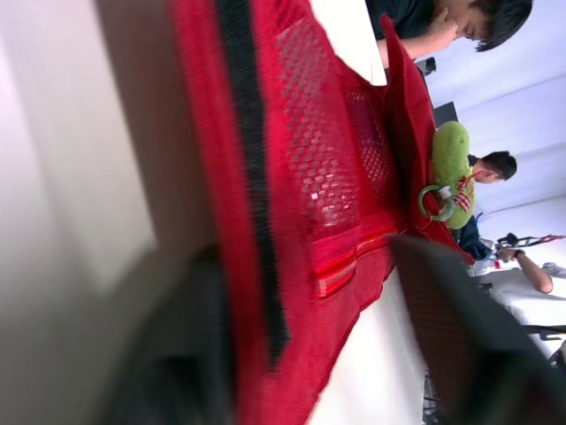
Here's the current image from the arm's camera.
does point (507, 381) exceed 5 cm in distance from the camera
Reply YES or NO.
YES
Can you measure point (414, 172) to point (321, 337)? Answer in cm. No need to be exact.
14 cm
which of point (399, 223) and point (53, 297) does the camera see from farther away
point (399, 223)
Does point (426, 258) appear deeper in the image than point (321, 337)? Reply YES or NO.
NO
Let me know the depth of point (414, 172). Answer in cm. No need to be exact.
21 cm
